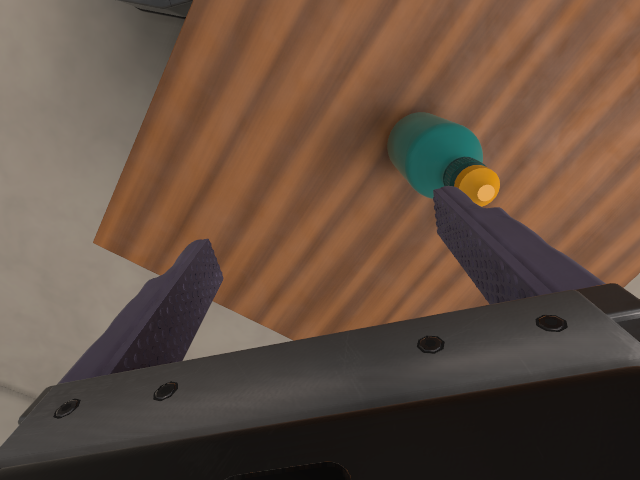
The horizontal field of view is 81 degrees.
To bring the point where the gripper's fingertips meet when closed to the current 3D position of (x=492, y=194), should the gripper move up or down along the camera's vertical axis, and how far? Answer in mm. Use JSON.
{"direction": "up", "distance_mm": 30}

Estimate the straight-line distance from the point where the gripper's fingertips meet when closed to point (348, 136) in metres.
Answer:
0.28

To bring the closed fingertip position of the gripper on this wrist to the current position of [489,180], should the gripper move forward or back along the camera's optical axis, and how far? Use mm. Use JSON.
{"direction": "forward", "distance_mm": 78}

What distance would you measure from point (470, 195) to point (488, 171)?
21 mm

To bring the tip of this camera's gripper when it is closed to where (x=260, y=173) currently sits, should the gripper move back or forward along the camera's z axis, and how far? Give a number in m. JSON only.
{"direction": "forward", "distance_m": 0.272}

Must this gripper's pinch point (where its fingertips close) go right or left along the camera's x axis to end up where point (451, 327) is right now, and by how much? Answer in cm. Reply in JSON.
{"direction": "right", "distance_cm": 2.3}

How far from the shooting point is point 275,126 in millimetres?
435

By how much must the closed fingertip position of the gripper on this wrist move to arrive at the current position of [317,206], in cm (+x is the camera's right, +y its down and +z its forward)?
(-0.5, -4.1, 29.0)

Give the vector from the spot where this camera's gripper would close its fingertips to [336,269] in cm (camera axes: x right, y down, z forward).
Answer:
(2.1, 4.2, 32.7)

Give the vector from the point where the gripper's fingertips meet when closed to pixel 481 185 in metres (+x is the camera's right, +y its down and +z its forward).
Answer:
(0.111, -0.036, 0.075)

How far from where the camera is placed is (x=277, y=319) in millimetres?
546

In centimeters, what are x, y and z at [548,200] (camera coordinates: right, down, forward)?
(29.0, -5.0, 47.5)

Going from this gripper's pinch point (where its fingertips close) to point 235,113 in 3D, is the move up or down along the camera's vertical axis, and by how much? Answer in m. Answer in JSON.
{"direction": "up", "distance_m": 0.143}

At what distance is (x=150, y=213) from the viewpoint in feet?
1.57

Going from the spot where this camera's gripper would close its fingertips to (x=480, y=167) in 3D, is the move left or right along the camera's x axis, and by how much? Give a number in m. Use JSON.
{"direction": "right", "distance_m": 0.114}

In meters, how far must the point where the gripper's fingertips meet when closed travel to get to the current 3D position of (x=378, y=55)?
0.30

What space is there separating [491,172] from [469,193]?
2.1 centimetres

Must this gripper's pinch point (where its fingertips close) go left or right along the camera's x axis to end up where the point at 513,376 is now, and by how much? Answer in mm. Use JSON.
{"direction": "right", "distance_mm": 28}

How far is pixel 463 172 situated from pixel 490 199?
0.03 m

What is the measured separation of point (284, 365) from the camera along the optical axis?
70 millimetres
